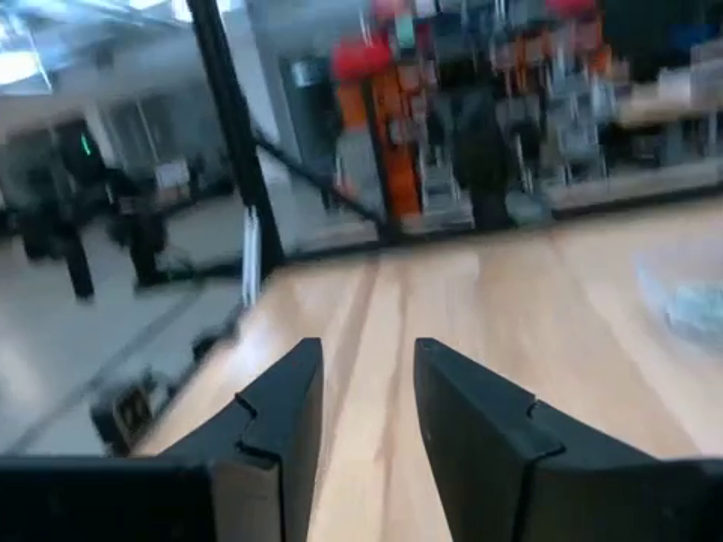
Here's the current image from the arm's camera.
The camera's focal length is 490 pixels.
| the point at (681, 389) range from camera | 37.4 centimeters |
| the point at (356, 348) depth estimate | 50.9 centimeters |
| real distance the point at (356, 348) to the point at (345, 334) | 3.7 centimeters |
